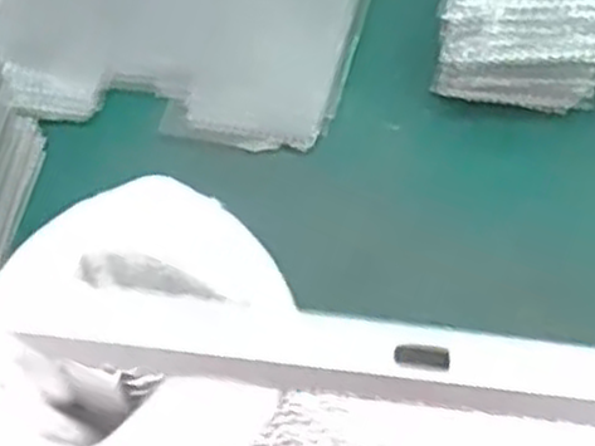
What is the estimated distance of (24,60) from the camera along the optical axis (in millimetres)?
694

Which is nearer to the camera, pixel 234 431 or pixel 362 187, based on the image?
pixel 234 431

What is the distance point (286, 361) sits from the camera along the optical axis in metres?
0.16

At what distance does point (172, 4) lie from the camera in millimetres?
770

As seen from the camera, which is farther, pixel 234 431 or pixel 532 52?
pixel 532 52

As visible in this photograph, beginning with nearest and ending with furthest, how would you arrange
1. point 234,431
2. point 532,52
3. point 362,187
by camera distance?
point 234,431, point 532,52, point 362,187

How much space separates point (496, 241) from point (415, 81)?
0.13 m

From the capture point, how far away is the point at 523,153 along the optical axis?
27.20 inches

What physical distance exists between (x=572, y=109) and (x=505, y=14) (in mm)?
131

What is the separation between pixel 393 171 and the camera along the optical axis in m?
0.68

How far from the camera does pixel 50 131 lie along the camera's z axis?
67.4cm

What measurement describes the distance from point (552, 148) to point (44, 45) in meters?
0.37

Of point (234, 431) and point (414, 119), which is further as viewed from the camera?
point (414, 119)

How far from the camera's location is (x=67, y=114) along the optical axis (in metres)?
0.68

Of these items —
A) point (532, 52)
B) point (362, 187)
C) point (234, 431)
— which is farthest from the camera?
point (362, 187)

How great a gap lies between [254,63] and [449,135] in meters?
0.15

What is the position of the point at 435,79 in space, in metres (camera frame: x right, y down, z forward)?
(0.096, -0.100, 0.701)

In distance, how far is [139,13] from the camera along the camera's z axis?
761mm

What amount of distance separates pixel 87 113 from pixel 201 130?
8.5 centimetres

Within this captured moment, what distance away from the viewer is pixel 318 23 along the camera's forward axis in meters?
0.73

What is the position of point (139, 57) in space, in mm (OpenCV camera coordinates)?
(-119, -123, 726)

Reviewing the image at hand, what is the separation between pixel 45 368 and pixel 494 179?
52.4 cm

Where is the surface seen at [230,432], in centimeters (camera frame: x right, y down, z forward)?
(-1.4, 4.3, 19.3)
